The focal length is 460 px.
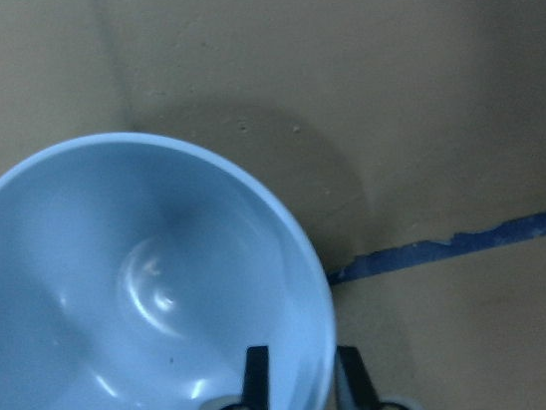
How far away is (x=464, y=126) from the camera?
0.616 ft

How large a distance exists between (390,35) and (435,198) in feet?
0.227

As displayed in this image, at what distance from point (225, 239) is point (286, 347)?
50mm

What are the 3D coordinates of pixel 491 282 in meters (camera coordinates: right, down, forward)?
(0.093, 0.033, 0.197)

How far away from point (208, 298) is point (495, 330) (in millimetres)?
125

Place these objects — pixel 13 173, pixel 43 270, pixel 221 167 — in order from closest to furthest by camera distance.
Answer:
pixel 13 173
pixel 221 167
pixel 43 270

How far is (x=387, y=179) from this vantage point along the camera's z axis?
0.193 m

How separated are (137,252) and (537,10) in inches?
7.44

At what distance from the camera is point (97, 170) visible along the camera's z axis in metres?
0.150

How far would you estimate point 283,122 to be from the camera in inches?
7.59

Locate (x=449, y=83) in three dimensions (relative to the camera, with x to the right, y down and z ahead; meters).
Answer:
(0.071, -0.049, 0.186)

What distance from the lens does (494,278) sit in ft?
0.645

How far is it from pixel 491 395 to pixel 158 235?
0.163 m

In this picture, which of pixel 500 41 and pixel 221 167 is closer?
pixel 221 167

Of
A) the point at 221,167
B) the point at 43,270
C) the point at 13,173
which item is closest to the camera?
the point at 13,173

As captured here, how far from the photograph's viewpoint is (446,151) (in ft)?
0.623

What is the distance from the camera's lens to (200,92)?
193mm

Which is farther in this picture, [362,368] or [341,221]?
[341,221]

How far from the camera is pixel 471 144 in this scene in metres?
0.189

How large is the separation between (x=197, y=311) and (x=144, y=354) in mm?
30

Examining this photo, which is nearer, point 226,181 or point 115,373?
point 226,181

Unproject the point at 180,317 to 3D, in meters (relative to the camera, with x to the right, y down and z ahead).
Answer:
(-0.040, 0.049, 0.201)

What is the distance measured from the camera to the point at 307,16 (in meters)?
0.186
